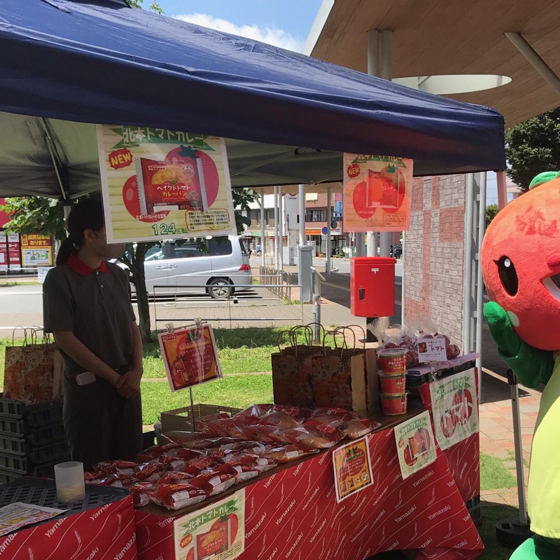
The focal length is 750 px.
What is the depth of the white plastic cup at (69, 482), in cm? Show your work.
Edges: (69, 461), (69, 503)
True size: about 13.4 cm
Size in pixels = 503 - 461 = 42 px
Distance from the camera = focal length * true size / size in pixels = 750 * 13.4 / 42 = 239.3 cm
